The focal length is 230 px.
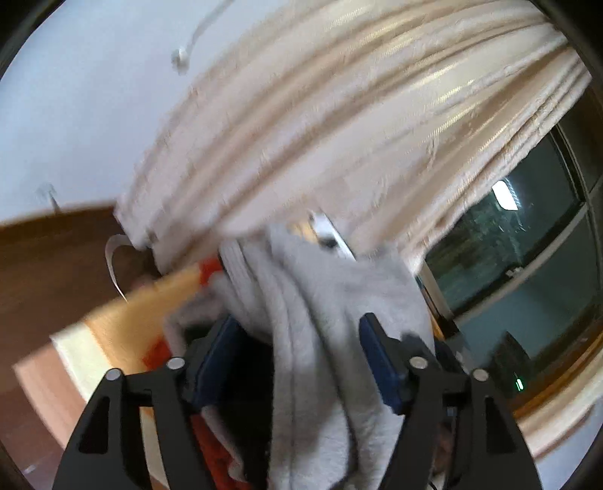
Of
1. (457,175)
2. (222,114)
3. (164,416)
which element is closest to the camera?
(164,416)

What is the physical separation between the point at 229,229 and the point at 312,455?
69.3cm

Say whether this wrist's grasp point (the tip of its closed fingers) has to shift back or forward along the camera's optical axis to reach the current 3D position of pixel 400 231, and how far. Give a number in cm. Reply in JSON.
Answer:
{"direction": "forward", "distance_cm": 41.8}

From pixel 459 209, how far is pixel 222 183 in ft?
2.17

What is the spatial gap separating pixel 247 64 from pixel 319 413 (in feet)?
2.40

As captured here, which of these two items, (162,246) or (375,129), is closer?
(375,129)

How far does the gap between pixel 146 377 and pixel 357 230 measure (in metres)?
0.65

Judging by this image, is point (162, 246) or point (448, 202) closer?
point (448, 202)

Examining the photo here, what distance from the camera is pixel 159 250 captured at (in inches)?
33.24

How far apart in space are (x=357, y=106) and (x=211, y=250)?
2.105 feet

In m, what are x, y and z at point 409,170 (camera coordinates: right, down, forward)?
(0.313, -0.238, 0.557)

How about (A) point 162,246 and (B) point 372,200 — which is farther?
(A) point 162,246

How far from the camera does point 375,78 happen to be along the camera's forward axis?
432 millimetres

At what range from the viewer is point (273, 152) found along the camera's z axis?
1.901 feet

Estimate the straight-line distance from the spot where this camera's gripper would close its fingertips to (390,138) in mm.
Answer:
524

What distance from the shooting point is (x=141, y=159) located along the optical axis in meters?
0.67

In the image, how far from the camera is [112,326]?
0.15 metres

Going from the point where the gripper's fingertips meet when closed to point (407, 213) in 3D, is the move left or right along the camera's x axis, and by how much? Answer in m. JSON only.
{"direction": "right", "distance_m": 0.286}

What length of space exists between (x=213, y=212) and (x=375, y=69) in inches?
25.40

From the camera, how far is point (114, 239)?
850 mm

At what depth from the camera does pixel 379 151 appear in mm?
500

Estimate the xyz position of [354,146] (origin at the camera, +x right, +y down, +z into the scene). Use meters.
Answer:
(0.141, -0.269, 0.508)

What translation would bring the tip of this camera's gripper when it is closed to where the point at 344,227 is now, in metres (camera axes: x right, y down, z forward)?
(0.142, -0.122, 0.541)

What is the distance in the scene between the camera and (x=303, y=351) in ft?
0.35

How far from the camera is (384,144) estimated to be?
48.8cm

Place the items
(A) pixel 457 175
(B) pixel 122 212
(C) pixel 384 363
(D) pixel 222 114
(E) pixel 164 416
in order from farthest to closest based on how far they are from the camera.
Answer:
(B) pixel 122 212 > (D) pixel 222 114 > (A) pixel 457 175 > (C) pixel 384 363 > (E) pixel 164 416

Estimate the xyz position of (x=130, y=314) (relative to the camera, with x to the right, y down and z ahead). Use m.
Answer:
(-0.158, 0.055, 0.176)
